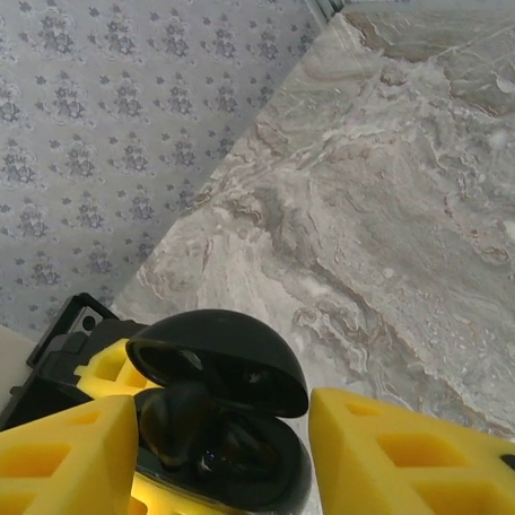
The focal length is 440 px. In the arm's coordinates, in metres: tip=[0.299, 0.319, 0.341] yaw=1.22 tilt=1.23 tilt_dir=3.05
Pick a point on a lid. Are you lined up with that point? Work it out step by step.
Lid: pixel (224, 350)
Going straight down, the gripper lands at: (222, 411)
Offset right in the image: about 0.004 m
Offset up in the image: about 0.011 m
Image right, in the arm's axes = (cos(yaw), sin(yaw)) = (cos(1.22), sin(1.22)) = (0.344, 0.939)
Image up, in the arm's axes = (-sin(yaw), cos(yaw)) = (-0.939, 0.344)
Move = offset right * image right + offset up * image up = 0.004 * (0.344, 0.939) + 0.011 * (-0.939, 0.344) = (-0.009, 0.008) m
Target = tip + move = (0.299, 0.319) + (-0.009, 0.008) = (0.290, 0.327) m
Distance to move = sqrt((-0.009)^2 + 0.008^2) = 0.012 m
Lined up (within 0.02 m)? 0.012 < 0.02, so yes
